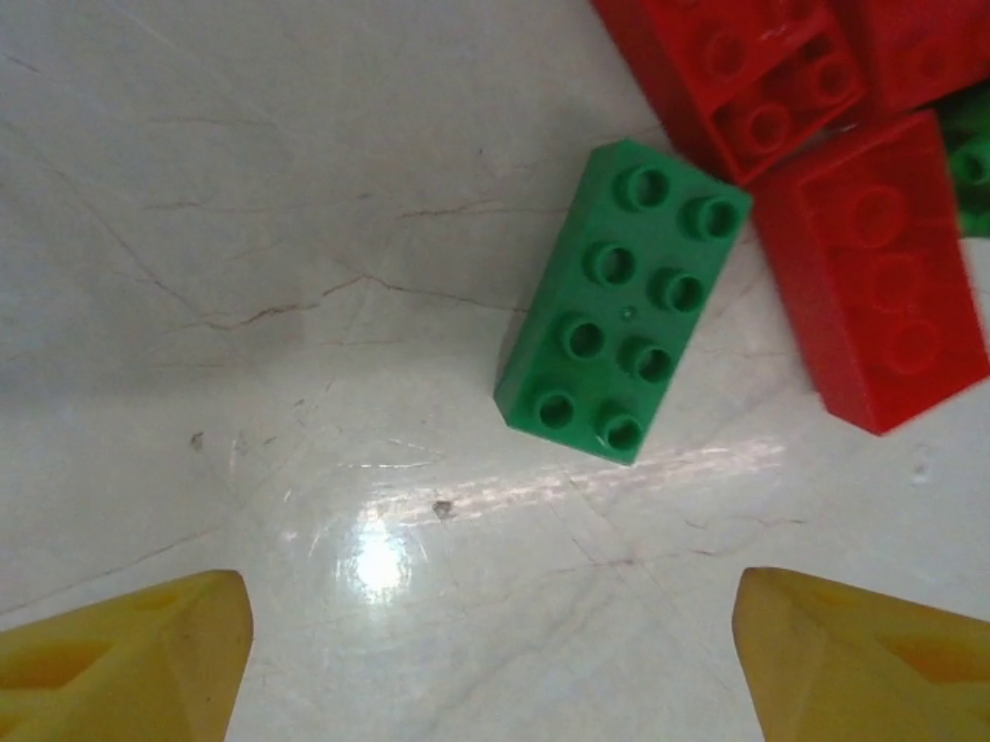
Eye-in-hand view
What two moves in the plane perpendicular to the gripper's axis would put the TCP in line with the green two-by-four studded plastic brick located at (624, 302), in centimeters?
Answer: It's 2.8 centimeters right and 3.0 centimeters up in the gripper's frame.
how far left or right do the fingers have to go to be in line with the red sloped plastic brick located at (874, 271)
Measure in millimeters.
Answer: 83 millimeters right.
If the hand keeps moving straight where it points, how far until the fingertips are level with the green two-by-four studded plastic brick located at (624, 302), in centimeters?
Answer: I'd say 5.2 centimeters.
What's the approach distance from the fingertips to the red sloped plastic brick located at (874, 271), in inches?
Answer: About 2.3 inches.
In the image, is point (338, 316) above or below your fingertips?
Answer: In the image, point (338, 316) is above the fingertips.
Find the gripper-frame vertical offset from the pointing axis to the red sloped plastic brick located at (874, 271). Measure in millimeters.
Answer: The up/down offset of the red sloped plastic brick located at (874, 271) from the tool axis, in the end effector's frame, is 35 millimeters up.
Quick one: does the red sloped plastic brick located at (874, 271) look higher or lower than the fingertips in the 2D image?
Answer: In the 2D image, the red sloped plastic brick located at (874, 271) appears higher than the fingertips.
